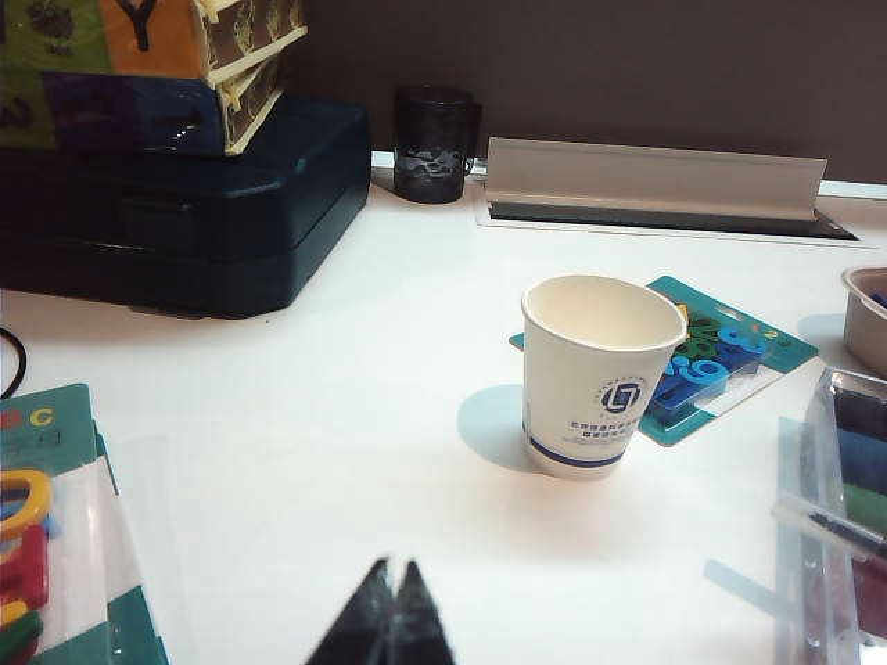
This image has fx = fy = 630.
With respect to the teal letter-puzzle card seen at 721,362, does a rightward slide of the gripper in the camera image move it away from it or toward it?
toward it

Suppose the photo fades out column by column, beginning on the right. Is the teal letter-puzzle card seen at 721,362 gone before the middle of the picture?
yes

